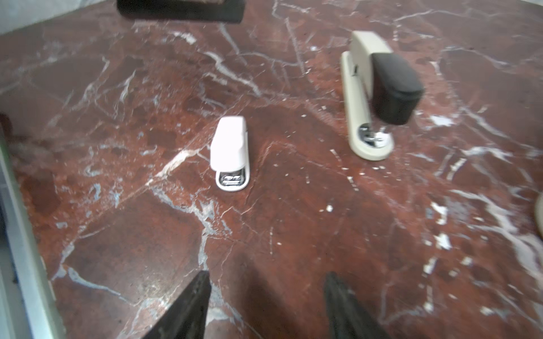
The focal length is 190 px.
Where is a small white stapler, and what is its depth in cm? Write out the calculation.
Position in the image: (230, 152)
Opposite edges: (226, 116), (231, 191)
Span in the image = √((231 − 226)² + (191 − 116)²) = 75 px
Real span ≈ 5.9 cm
Distance = focal length × real span / span in the image = 190 × 5.9 / 75 = 14.9 cm
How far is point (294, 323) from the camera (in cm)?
11.9
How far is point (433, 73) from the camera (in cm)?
23.7
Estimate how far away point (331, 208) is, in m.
0.15
